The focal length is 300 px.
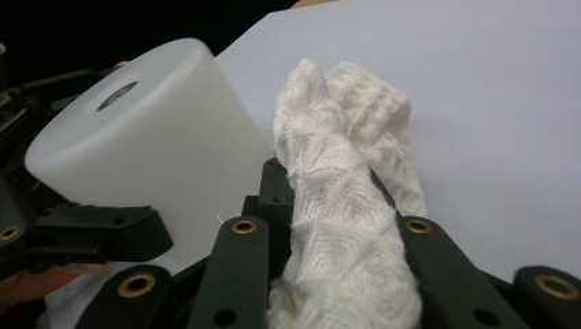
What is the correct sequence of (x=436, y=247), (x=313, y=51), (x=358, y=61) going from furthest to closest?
(x=313, y=51) → (x=358, y=61) → (x=436, y=247)

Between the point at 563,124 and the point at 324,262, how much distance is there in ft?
0.577

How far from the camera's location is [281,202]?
8.3cm

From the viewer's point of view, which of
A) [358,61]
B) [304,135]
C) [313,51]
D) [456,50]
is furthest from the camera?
[313,51]

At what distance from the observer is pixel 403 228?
7.5 cm

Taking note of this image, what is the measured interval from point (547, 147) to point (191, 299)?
0.609ft

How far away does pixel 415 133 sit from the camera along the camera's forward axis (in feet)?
0.664

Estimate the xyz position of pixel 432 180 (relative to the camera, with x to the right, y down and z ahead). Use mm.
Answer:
(83, 9, 172)

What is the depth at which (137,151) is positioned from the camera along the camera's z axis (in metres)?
0.105

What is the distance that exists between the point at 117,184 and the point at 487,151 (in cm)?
18.7

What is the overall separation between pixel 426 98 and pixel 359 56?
0.110 metres

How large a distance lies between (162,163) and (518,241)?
0.156 m

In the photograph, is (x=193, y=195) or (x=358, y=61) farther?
(x=358, y=61)

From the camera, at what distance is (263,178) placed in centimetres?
9.4

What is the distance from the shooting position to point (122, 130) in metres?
0.100

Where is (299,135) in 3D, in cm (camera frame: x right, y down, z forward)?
(0.3, -0.9, 9.1)

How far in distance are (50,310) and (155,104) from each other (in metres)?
0.254

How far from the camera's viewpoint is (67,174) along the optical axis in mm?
103

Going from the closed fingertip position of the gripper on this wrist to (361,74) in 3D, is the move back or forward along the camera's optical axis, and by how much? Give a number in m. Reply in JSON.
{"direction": "forward", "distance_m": 0.028}

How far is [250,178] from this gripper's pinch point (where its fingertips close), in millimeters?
40

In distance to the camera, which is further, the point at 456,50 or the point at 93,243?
the point at 456,50

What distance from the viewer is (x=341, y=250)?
66 millimetres

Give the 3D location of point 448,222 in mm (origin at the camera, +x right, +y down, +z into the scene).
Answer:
(81, 30, 151)

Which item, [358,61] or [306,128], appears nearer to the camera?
[306,128]

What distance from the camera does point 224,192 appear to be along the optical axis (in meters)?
0.135

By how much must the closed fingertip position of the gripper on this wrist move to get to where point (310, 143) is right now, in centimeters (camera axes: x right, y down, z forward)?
(-0.3, -1.3, -2.4)

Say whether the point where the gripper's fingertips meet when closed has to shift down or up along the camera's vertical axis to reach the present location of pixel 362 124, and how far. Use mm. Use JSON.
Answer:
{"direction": "up", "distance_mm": 23}
